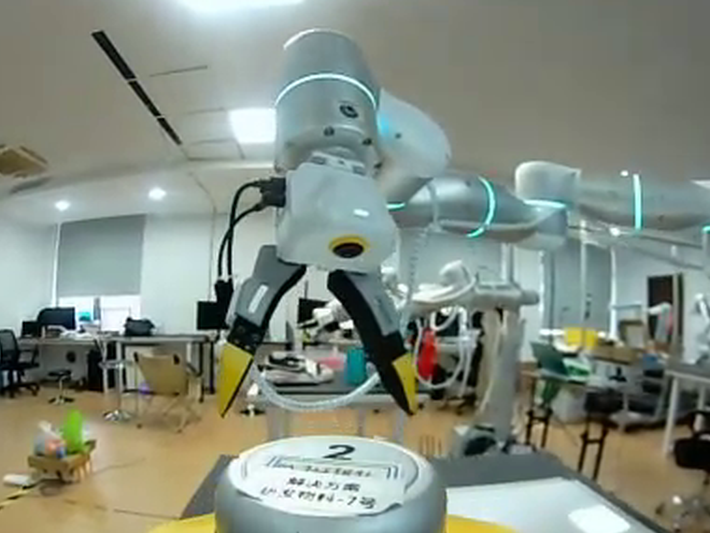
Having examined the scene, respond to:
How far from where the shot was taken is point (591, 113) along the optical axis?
8.151 feet

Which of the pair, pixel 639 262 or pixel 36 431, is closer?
pixel 36 431

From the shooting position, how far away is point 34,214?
413.3 cm

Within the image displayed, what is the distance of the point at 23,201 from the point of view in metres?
3.639

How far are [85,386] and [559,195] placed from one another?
18.001 ft

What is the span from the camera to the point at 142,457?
7.595 feet

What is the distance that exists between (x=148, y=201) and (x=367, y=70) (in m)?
5.016

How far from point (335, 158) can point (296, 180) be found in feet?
0.146

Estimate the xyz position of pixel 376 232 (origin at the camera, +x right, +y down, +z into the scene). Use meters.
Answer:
(0.016, -0.025, 0.287)

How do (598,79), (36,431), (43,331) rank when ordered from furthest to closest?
1. (43,331)
2. (36,431)
3. (598,79)

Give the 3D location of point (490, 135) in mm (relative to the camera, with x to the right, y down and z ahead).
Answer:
(1175, -1195, 3228)

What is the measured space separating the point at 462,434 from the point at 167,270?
428.7 centimetres

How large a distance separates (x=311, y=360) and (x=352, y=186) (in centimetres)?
150.7

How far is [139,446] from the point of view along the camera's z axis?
2537 millimetres

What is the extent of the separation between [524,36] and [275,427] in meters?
2.407

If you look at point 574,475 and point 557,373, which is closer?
point 574,475

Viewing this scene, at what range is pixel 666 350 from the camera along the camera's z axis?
350.4 centimetres

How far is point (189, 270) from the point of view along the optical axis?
4.964 metres

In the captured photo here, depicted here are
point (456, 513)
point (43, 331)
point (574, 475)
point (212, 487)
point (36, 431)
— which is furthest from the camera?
point (43, 331)

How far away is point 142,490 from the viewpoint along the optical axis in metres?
1.807

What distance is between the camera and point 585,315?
433.1cm

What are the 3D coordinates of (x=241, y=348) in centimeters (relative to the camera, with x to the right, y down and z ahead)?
(-8.0, 5.7, 26.7)
